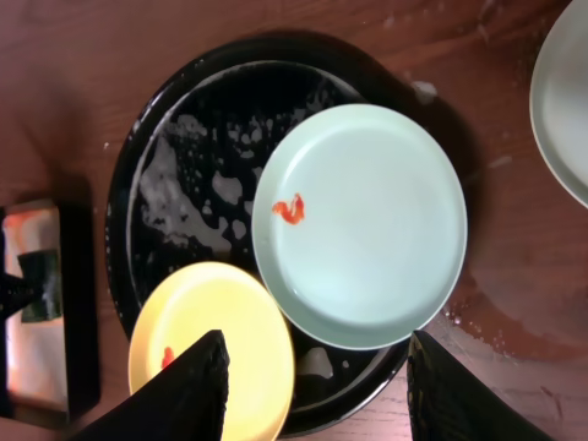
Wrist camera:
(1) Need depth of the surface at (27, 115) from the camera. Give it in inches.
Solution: That's 22.8 inches.
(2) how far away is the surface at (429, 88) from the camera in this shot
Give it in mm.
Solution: Approximately 305 millimetres.
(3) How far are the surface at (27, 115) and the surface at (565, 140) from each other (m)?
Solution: ~0.653 metres
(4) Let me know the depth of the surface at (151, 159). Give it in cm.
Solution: The depth is 44.7 centimetres.
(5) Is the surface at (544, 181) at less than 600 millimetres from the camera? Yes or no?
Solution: Yes
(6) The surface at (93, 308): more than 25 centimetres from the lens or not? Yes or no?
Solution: Yes
